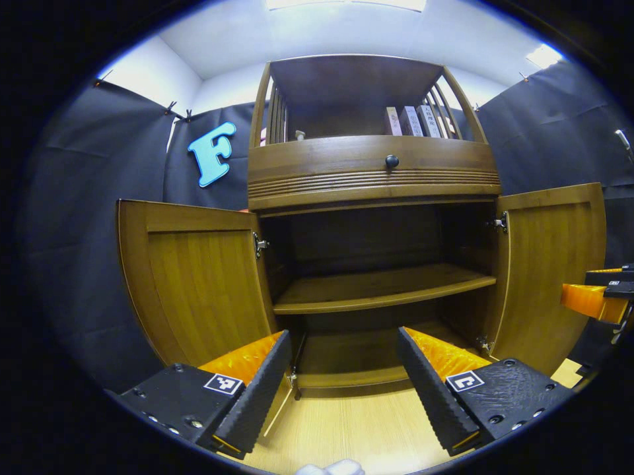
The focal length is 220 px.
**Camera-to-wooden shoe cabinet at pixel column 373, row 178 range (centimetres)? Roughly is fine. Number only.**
36

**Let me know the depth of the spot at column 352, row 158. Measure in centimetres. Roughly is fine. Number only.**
36

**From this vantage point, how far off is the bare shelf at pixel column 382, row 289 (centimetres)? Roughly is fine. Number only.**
44

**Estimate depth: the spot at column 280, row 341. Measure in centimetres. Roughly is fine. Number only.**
13

